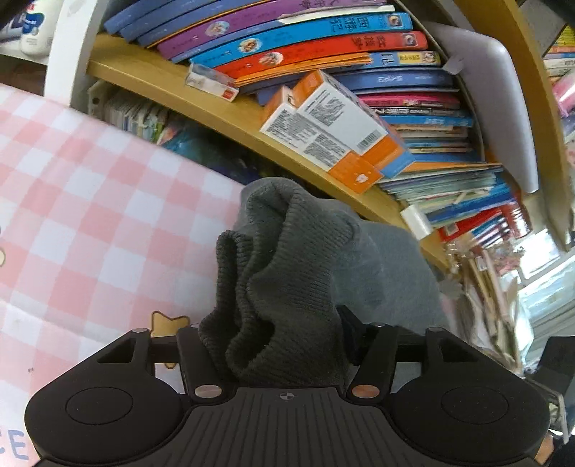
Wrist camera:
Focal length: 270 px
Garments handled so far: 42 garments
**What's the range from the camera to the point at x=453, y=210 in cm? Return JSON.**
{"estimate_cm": 42}

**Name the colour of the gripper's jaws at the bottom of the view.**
black

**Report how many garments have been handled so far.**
42 garments

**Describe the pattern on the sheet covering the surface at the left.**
It has a pale pink and white checked pattern.

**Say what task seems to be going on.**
The gripper seems to be picking up or handling a bunched piece of fabric.

